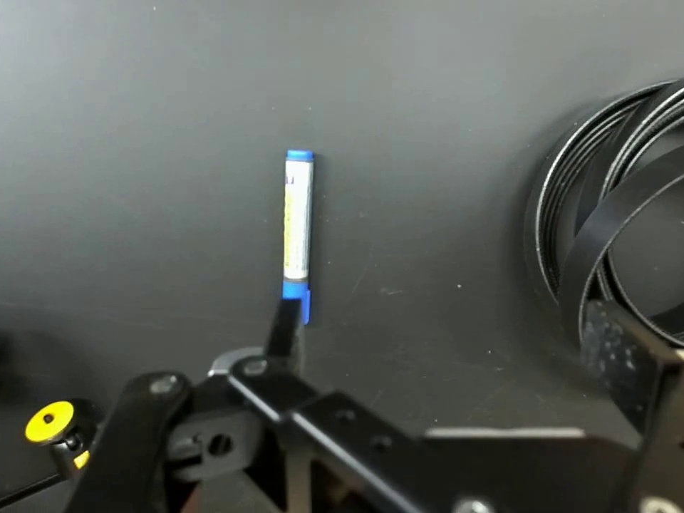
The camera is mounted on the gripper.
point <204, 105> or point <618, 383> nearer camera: Point <618, 383>
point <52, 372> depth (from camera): 16.2 in
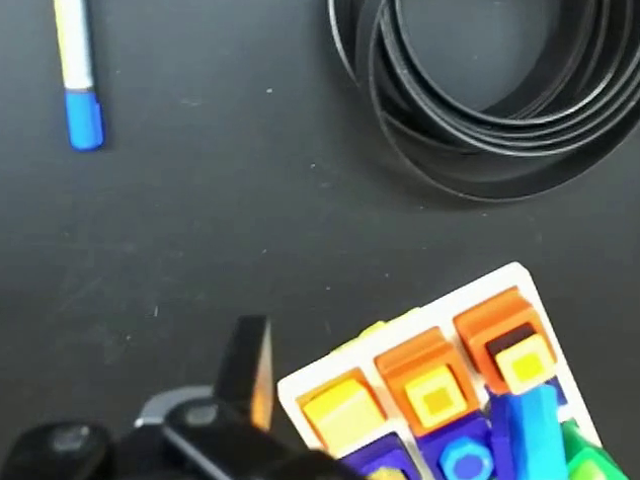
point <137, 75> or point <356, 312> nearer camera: Point <137, 75>
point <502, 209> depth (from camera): 21.7 in
